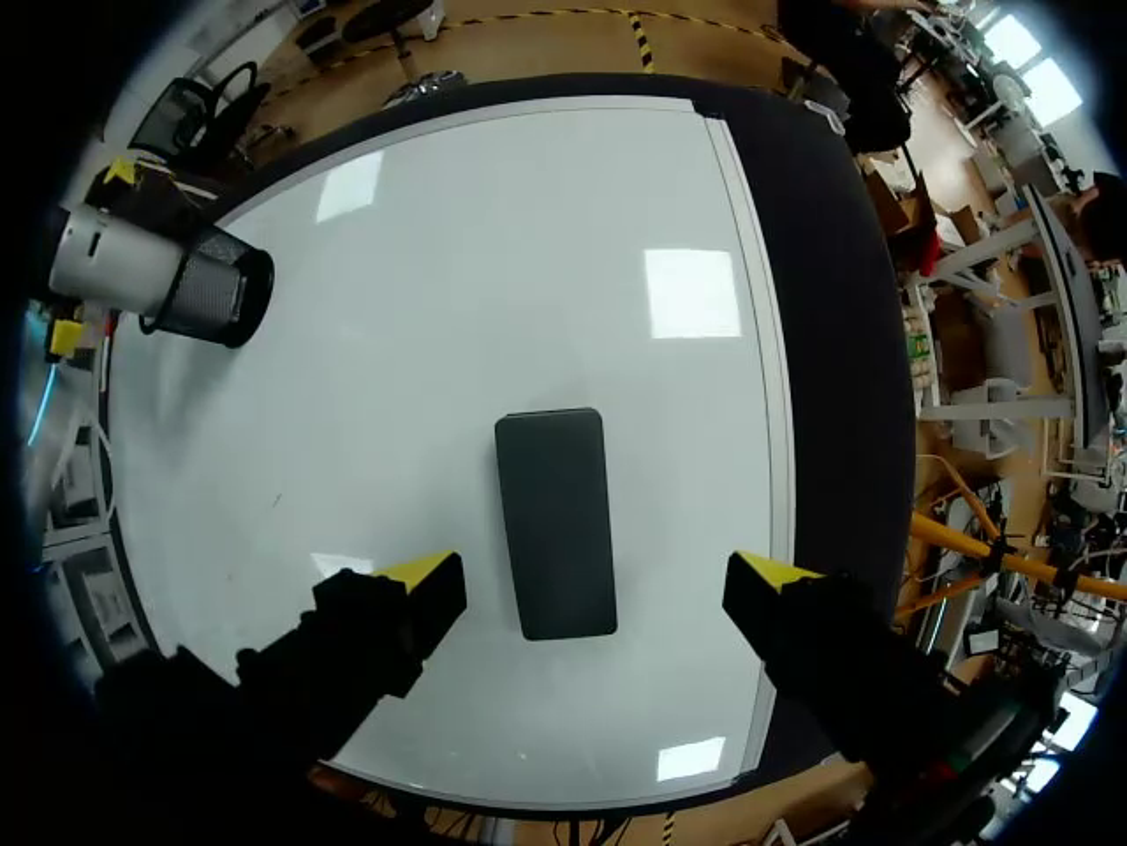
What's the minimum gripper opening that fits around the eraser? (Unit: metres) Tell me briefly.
Approximately 0.046 m.
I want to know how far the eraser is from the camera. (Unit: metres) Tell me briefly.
Approximately 0.159 m.
